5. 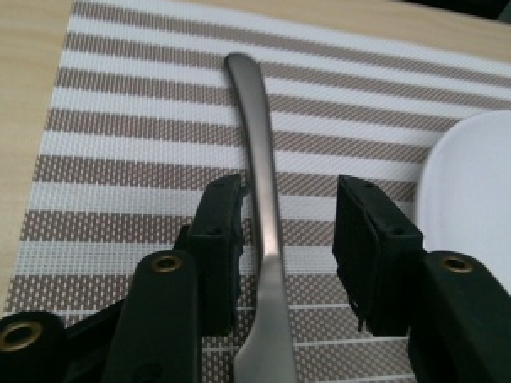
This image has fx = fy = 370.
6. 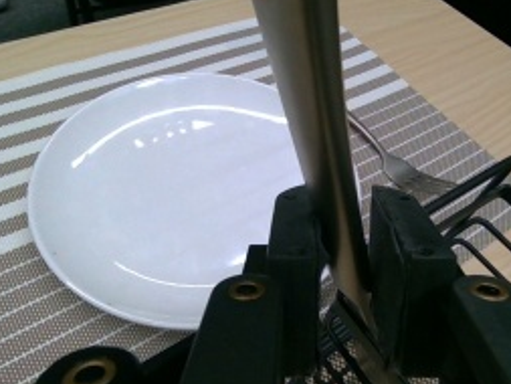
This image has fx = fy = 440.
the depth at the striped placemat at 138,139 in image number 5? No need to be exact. 15 cm.
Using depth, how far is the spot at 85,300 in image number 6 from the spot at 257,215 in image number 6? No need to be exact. 11 cm.
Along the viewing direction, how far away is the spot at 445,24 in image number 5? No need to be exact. 26 cm.
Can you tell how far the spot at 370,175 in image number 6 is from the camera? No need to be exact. 31 cm.
